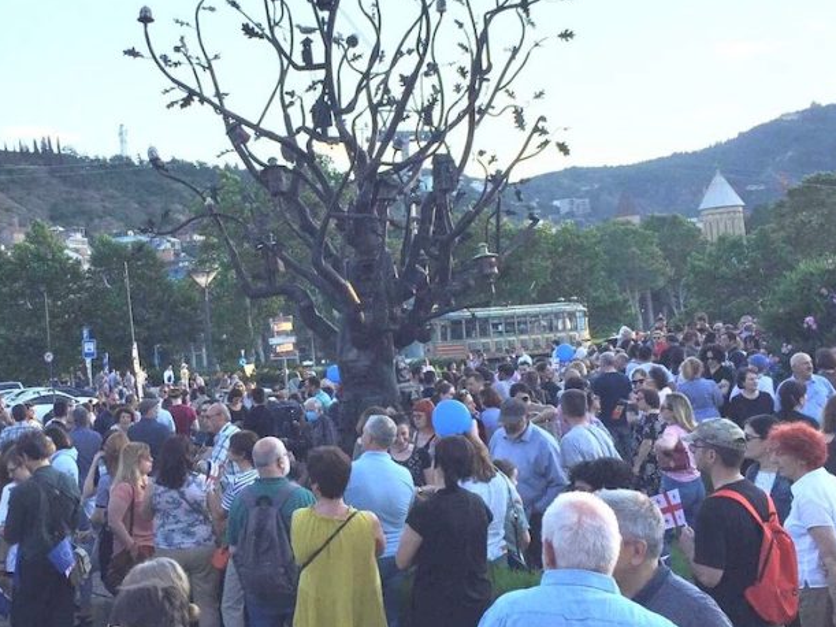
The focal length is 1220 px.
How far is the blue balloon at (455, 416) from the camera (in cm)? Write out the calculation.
Edge pixels: (431, 420), (474, 420)
Actual size ~ 29.7 cm
Size in the image = 474 - 431 = 43 px
Depth = focal length * actual size / size in the image = 1220 * 29.7 / 43 = 842.7 cm
